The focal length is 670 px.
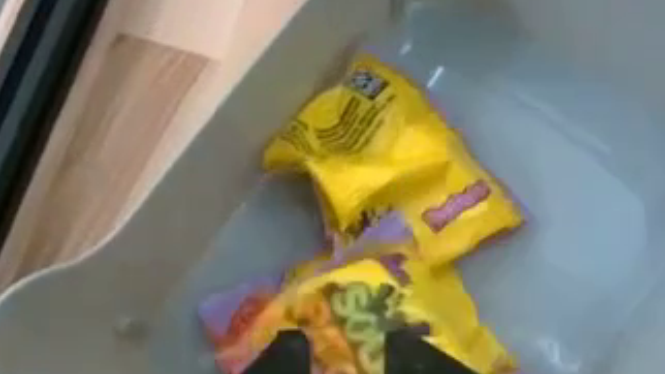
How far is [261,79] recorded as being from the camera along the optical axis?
7.56 inches

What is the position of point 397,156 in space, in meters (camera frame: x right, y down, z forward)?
(0.020, -0.009, 0.209)

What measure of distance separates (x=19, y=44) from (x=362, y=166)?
0.435 ft

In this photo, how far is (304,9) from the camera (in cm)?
19.0

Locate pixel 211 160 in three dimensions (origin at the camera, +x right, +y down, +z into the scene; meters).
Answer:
(-0.035, -0.008, 0.193)

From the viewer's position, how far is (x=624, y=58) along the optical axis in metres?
0.219

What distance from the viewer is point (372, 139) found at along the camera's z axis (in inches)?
8.42

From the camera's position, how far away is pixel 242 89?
0.610 ft

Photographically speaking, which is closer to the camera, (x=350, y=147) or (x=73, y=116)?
(x=350, y=147)

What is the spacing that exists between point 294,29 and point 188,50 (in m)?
0.074

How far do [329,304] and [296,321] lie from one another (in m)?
0.012

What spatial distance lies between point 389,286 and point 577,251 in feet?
0.224

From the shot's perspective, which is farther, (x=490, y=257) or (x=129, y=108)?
(x=129, y=108)

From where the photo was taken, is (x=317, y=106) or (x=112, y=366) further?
(x=317, y=106)

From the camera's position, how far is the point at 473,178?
0.211 m

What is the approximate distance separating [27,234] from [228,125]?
0.322 ft

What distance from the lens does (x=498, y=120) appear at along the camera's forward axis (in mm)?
233

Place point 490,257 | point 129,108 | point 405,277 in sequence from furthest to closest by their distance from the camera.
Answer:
point 129,108
point 490,257
point 405,277

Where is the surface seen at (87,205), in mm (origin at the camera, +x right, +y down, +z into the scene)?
(-89, 7, 236)

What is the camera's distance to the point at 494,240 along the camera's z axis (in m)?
0.220

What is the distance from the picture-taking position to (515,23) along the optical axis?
0.235 meters

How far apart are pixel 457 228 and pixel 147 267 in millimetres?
95

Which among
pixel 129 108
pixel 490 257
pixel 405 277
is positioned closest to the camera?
pixel 405 277
